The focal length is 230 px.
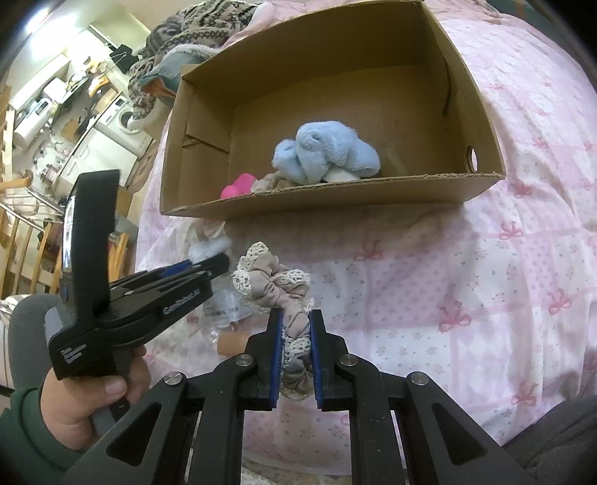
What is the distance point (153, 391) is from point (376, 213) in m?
0.203

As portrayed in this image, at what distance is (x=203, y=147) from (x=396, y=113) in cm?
22.9

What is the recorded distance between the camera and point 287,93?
24.4 cm

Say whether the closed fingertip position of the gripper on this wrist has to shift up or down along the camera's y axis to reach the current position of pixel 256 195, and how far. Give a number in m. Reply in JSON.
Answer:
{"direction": "up", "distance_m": 0.079}

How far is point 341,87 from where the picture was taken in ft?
0.698

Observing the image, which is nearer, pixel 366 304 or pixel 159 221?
pixel 366 304

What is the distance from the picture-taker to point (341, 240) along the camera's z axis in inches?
7.98

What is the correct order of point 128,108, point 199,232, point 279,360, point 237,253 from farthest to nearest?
point 128,108, point 199,232, point 237,253, point 279,360

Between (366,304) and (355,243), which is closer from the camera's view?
(366,304)

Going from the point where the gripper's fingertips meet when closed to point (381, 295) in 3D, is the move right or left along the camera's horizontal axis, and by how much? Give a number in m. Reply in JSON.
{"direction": "right", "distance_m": 0.065}

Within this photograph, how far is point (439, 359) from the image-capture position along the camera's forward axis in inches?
4.87

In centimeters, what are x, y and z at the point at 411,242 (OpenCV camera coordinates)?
(9.5, -1.3, 17.3)

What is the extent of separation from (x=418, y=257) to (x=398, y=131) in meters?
0.132

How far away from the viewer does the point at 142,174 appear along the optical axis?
1.877 metres

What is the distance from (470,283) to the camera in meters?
0.132

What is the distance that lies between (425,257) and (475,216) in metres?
0.065

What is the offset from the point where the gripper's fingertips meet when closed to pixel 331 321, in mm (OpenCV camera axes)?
(27, 15, 52)

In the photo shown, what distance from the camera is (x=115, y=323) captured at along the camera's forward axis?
0.087 meters

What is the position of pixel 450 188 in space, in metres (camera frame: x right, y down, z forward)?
(0.103, -0.047, 0.123)

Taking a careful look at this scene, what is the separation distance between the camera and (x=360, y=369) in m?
0.072

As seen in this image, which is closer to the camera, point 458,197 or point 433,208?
point 458,197

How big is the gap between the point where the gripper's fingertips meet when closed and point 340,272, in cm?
7.9

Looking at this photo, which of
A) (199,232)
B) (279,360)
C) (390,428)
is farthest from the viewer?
(199,232)

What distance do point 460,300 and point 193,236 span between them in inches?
11.77

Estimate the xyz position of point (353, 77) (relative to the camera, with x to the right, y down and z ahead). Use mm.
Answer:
(68, -217, 205)

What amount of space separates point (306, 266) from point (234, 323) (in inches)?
3.64

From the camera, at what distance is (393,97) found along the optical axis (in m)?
0.190
